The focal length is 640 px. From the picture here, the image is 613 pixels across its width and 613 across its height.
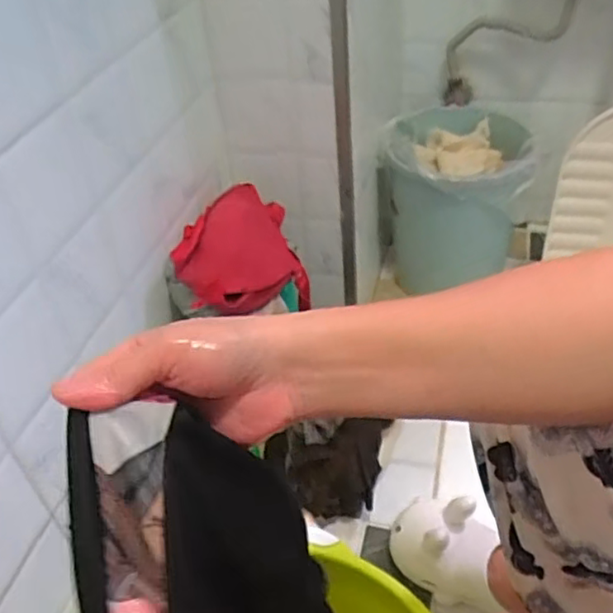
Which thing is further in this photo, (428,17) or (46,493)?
(428,17)

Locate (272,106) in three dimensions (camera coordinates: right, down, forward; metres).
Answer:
(-0.045, -0.261, 0.836)

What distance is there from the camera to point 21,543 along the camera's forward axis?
1.823 feet

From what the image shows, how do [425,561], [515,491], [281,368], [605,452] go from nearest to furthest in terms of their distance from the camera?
[281,368], [605,452], [515,491], [425,561]

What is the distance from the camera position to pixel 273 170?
897 mm

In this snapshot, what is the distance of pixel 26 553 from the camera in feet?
1.848

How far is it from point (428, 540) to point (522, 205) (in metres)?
0.575

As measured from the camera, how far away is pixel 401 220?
110.2 cm

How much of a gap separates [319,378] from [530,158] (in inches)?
29.87

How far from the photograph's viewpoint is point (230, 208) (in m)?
0.795

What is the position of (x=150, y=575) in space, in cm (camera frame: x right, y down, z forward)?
(-7.1, 12.2, 29.1)

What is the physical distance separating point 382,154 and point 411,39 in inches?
12.08

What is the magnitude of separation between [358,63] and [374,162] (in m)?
0.173

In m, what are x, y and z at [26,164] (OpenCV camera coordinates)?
(-0.216, -0.109, 0.494)

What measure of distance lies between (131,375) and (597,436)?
264mm

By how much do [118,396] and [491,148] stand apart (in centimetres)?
93.6

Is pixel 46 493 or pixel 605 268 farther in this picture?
pixel 46 493

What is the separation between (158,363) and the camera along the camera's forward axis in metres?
0.312

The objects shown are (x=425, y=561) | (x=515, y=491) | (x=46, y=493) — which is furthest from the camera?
(x=425, y=561)

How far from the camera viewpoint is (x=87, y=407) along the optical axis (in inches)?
12.00

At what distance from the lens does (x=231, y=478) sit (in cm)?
33.6

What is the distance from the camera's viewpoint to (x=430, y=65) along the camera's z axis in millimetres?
1307

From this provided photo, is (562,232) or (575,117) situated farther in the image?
(575,117)
